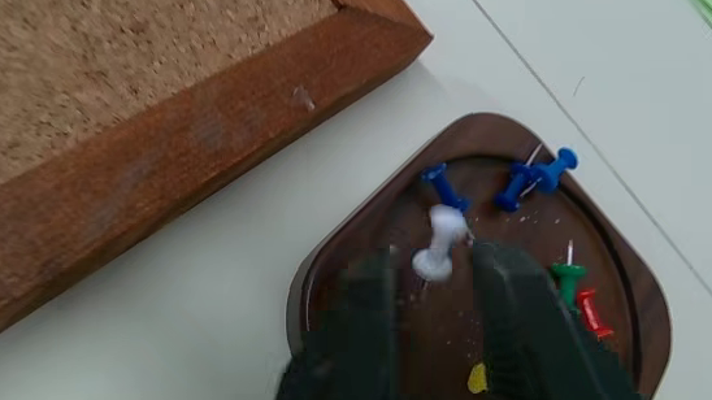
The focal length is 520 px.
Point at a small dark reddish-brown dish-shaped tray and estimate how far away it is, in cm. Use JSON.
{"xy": [630, 283], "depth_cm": 16.1}
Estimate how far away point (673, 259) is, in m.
0.195
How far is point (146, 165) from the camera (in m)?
0.104
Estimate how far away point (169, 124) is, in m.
0.109
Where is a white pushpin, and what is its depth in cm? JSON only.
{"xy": [438, 247], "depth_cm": 12.9}
